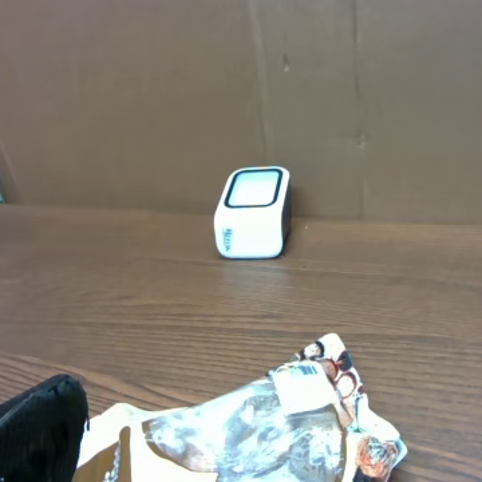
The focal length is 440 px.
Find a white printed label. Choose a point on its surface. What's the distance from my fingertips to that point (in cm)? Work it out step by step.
Where the fingertips would meet: pixel (295, 398), depth ≈ 9.5 cm
White printed label: pixel (304, 387), depth ≈ 30.9 cm
Forward = object depth - fingertip depth = 30.9 - 9.5 = 21.4 cm
Right of the fingertips ≈ 0.6 cm
Down from the fingertips ≈ 7.1 cm
Total distance = √(forward² + right² + down²) = √(21.4² + 0.6² + 7.1²) = 22.6 cm
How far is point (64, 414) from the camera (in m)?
0.087
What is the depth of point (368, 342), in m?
0.393
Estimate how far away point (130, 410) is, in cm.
32.6
